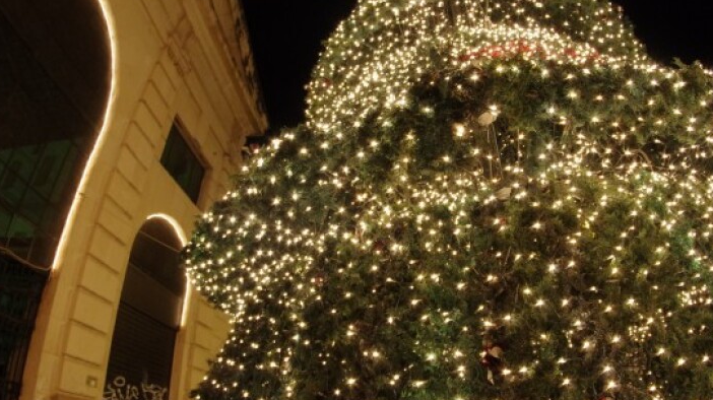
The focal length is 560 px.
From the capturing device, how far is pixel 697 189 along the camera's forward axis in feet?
20.1

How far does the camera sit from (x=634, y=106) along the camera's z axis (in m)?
5.38

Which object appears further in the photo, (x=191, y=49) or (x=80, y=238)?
(x=191, y=49)

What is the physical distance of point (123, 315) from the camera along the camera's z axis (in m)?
10.5

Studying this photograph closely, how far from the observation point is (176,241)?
12.5 meters

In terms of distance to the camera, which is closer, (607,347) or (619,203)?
(607,347)

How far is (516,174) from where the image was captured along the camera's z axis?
5.47 m

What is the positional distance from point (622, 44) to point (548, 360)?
6016mm

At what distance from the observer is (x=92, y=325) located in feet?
29.6

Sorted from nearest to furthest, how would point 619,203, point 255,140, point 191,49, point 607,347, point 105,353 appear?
point 607,347 < point 619,203 < point 105,353 < point 191,49 < point 255,140

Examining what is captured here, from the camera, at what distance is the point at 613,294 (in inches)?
183

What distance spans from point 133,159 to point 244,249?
3938 mm

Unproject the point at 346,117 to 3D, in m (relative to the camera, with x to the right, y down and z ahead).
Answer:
(-0.10, -1.00, 6.67)

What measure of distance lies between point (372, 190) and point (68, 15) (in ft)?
20.2

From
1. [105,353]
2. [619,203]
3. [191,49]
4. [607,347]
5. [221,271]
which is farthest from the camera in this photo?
[191,49]

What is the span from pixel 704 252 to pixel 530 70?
8.37ft

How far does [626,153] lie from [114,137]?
26.5 feet

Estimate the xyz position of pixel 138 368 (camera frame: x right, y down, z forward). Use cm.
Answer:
(-411, 318, 1095)

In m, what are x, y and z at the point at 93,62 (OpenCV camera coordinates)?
(-4.39, -2.33, 9.58)

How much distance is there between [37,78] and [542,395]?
8.14 metres

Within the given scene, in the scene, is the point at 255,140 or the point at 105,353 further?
the point at 255,140

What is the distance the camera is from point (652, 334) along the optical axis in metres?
4.61

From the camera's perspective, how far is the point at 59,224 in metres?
8.83
